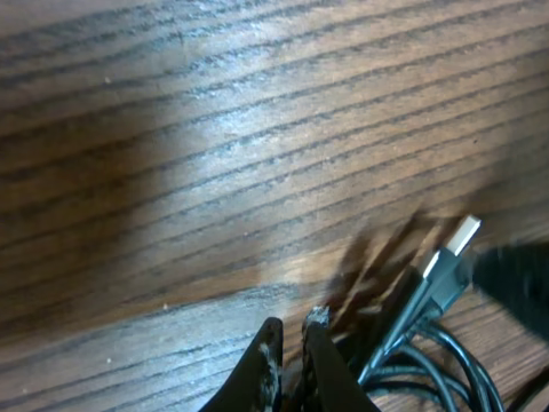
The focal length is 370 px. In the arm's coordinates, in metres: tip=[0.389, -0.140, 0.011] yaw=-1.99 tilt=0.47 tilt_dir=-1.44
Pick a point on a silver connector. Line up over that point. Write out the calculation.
Silver connector: pixel (459, 240)
Going straight down, the gripper lands at: (269, 304)
Error right in the picture ≈ 0.069 m
Error up in the picture ≈ 0.014 m
Picture right, in the arm's axes = (cos(yaw), sin(yaw)) = (cos(-1.99), sin(-1.99)) = (-0.407, -0.913)
Picture up, in the arm's axes = (-sin(yaw), cos(yaw)) = (0.913, -0.407)
Move = error right × picture right + error up × picture up = 0.069 × (-0.407, -0.913) + 0.014 × (0.913, -0.407) = (-0.015, -0.069) m
New position = tip + move = (0.389, -0.140) + (-0.015, -0.069) = (0.374, -0.209) m
Length of the move = √((-0.015)² + (-0.069)²) = 0.071 m
Lined up to begin with (within 0.02 m)? 0.071 ≥ 0.02, so no
